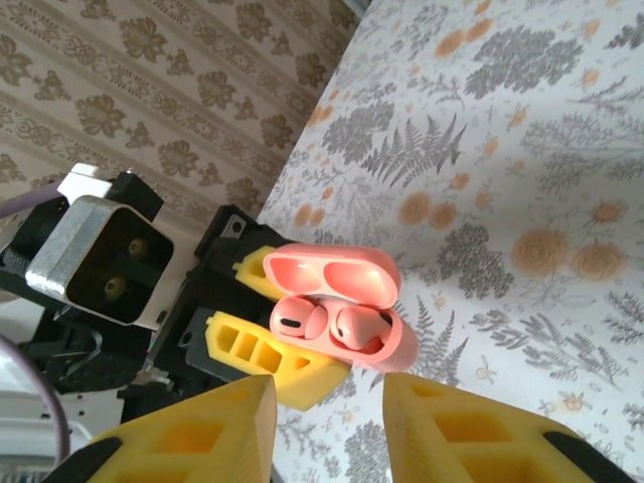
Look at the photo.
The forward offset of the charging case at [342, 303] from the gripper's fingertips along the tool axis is 0.056 metres.
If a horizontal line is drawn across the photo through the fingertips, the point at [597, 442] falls below it.
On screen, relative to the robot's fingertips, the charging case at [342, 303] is higher.
